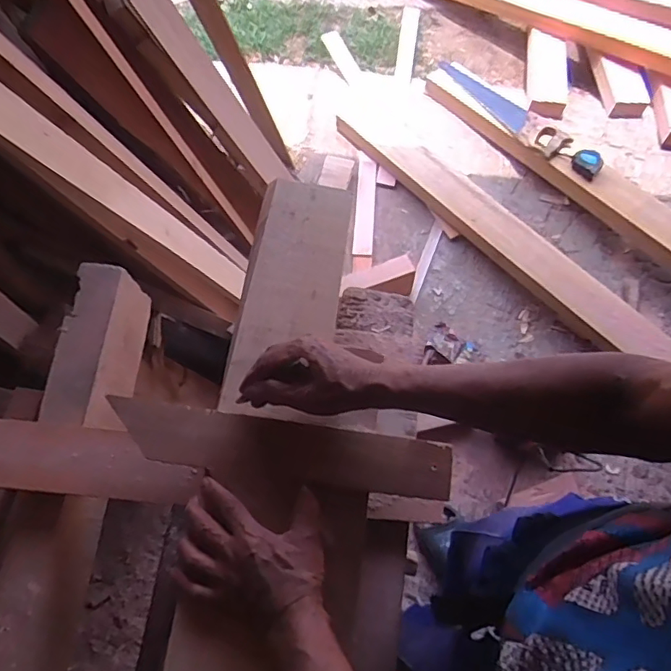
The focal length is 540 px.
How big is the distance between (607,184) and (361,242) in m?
0.74

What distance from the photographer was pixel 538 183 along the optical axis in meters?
1.64

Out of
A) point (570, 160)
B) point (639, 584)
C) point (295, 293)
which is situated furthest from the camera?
point (570, 160)

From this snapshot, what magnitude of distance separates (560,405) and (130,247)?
766 mm

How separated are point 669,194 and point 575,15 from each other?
670 millimetres

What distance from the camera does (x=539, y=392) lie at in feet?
1.49

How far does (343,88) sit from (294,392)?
1.53 metres

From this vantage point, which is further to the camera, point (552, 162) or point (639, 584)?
point (552, 162)

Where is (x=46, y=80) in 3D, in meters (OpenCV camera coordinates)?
(-0.381, -0.336, 0.709)

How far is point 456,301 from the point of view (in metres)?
1.53

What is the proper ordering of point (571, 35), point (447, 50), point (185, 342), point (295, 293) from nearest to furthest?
point (295, 293)
point (185, 342)
point (571, 35)
point (447, 50)

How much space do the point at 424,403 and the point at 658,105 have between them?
5.730 ft

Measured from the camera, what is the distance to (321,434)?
0.58 m

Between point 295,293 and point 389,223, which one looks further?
point 389,223

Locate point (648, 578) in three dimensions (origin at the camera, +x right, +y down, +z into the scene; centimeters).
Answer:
(17.1, 13.2, 29.3)

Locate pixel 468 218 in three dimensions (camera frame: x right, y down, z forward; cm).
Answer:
(37.6, -33.1, 151.7)

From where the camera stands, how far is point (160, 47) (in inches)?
37.08

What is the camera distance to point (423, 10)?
6.626 ft

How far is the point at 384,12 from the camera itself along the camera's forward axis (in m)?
1.99

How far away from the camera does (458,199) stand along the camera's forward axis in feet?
4.98

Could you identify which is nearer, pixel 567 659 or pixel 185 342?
pixel 567 659

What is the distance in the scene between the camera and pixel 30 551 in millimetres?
616

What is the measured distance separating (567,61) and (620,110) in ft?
0.98
